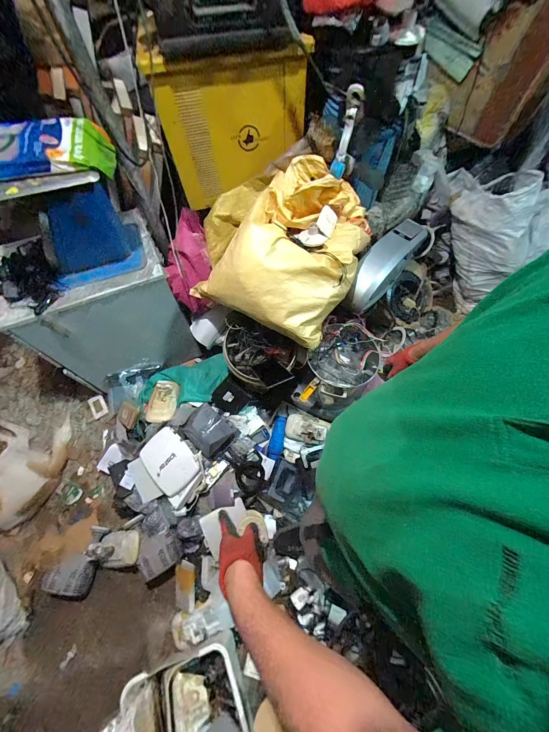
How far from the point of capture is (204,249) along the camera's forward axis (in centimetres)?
116.7

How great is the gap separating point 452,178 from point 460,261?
516mm

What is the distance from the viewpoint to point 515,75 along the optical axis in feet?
4.74

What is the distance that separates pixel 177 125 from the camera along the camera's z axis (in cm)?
90.6

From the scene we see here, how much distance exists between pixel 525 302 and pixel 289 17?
3.020 feet

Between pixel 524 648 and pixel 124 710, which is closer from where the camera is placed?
pixel 524 648

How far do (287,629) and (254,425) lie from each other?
0.95 m

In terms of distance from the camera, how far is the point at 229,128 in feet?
3.05

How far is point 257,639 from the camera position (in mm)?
332

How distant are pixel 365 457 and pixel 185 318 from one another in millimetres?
1121

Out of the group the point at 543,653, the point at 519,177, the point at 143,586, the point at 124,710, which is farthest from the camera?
the point at 519,177

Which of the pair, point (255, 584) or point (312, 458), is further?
point (312, 458)

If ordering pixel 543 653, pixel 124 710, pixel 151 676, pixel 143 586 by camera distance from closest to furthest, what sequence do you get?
1. pixel 543 653
2. pixel 124 710
3. pixel 151 676
4. pixel 143 586

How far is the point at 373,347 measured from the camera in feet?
3.89

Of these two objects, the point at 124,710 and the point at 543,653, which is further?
the point at 124,710

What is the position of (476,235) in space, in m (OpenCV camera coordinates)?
(0.953, -0.616, 1.307)

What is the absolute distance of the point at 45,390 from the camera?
1.45 metres

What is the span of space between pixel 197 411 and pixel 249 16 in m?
1.19

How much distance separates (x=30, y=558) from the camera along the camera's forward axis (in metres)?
1.13

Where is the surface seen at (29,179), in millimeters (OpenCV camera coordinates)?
(-603, -458, 682)

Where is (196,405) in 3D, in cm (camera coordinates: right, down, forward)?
(-34.8, 17.7, 124.3)

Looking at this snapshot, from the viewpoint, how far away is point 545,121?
67.55 inches

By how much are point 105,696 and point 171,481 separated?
764 mm
